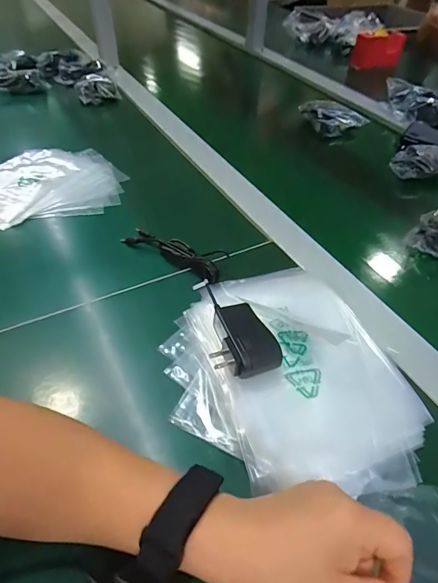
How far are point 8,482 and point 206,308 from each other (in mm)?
231

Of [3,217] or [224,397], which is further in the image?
[3,217]

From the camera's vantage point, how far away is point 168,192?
68.1 cm

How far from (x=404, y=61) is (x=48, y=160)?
4.034 ft

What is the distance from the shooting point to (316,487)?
0.747ft

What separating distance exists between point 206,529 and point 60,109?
900mm

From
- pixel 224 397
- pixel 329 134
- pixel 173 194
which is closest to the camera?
pixel 224 397

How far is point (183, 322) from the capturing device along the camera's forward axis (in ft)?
1.348

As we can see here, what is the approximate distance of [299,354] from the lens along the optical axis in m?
0.374

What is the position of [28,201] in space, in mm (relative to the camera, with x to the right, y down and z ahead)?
(-274, -129, 552)

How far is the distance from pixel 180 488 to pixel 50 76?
0.965 metres

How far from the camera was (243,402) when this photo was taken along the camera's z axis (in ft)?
1.097

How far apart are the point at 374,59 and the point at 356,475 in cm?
113.0

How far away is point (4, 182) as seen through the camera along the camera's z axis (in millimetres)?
583

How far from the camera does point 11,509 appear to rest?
0.245 metres

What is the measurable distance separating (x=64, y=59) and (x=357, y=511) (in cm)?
102.8

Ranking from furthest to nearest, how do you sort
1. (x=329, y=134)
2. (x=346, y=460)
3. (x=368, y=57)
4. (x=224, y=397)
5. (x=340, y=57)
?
(x=340, y=57) > (x=368, y=57) > (x=329, y=134) > (x=224, y=397) > (x=346, y=460)

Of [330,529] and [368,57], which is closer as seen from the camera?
[330,529]

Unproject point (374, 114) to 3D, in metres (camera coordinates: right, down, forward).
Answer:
(0.346, -0.392, 0.853)

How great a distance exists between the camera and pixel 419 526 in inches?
11.40

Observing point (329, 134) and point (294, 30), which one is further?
point (294, 30)

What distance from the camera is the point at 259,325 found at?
0.366 metres

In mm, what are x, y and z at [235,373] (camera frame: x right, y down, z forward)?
(14, 73, 345)
